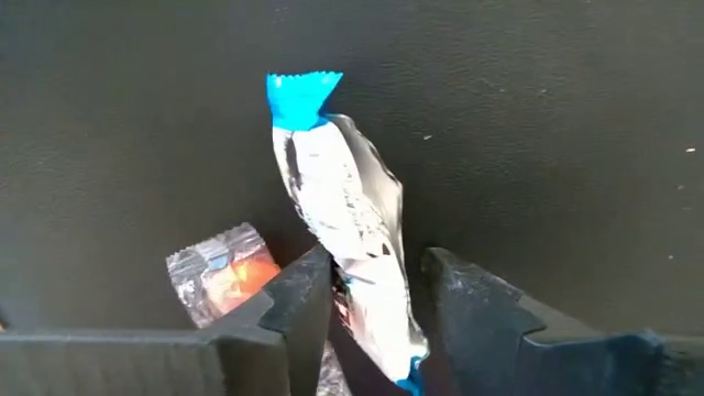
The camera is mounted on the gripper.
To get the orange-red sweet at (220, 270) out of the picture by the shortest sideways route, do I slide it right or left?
Left.
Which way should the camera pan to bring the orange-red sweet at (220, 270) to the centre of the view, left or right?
Left.
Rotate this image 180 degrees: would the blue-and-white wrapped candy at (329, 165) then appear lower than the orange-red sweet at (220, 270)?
Yes.
